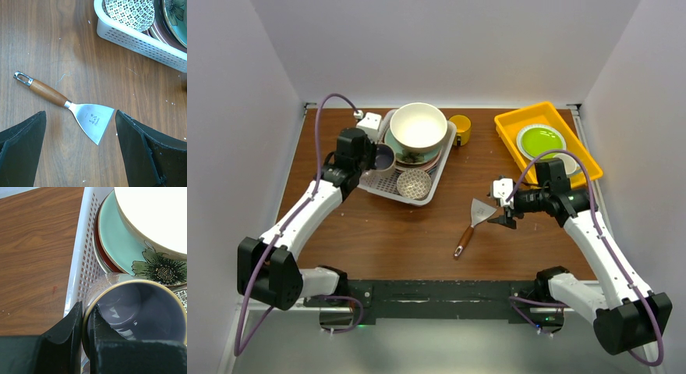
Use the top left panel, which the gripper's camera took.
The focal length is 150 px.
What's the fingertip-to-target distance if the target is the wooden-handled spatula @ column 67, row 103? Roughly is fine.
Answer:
0.17 metres
